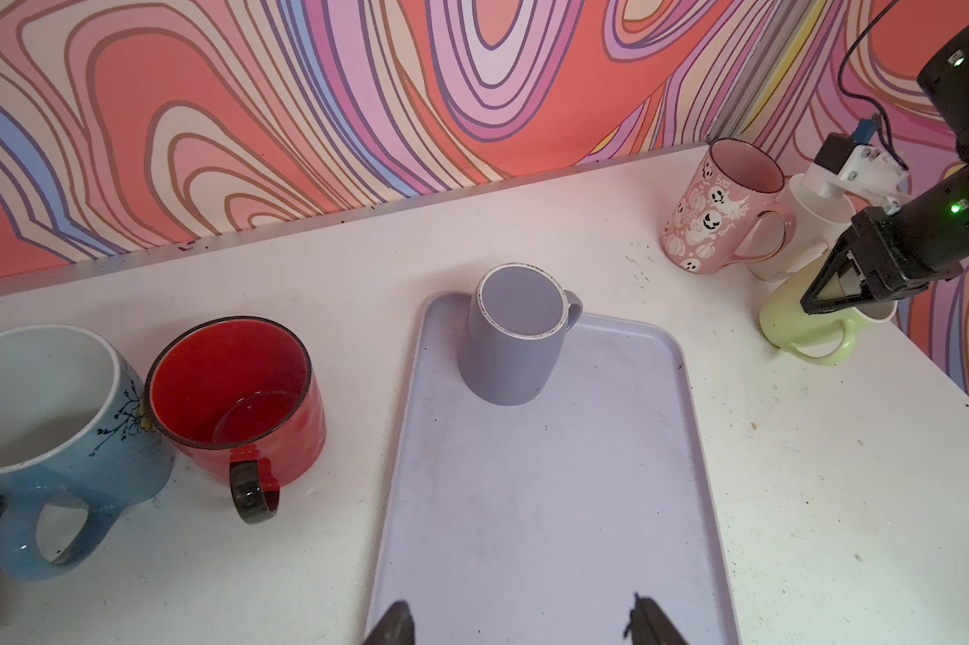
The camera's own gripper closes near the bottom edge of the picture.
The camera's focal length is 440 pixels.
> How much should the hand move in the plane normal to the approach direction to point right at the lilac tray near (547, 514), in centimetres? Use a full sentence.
Aligning the claw with the lilac tray near (547, 514) in the gripper frame takes 2.3 cm to the right and 16.3 cm down.
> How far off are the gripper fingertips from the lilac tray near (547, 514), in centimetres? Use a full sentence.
The lilac tray near (547, 514) lies roughly 26.7 cm from the fingertips.
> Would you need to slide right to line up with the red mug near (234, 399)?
No.
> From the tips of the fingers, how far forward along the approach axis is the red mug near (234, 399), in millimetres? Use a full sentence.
In the pointing direction, the distance still to close between the jaws and the red mug near (234, 399) is 229 mm.
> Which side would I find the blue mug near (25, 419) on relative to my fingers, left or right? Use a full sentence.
To line up with the blue mug near (25, 419), the gripper must shift left.
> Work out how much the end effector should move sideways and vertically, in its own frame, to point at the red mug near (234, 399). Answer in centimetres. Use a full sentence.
Aligning the claw with the red mug near (234, 399) in the gripper's frame takes 21.4 cm to the left and 7.3 cm down.
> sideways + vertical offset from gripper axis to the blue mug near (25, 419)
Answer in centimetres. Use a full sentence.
The sideways and vertical offset from the gripper's axis to the blue mug near (25, 419) is 29.1 cm to the left and 4.8 cm down.
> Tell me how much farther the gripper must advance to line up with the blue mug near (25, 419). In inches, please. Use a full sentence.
For the fingertips to be even with the blue mug near (25, 419), the arm must advance 6.4 in.
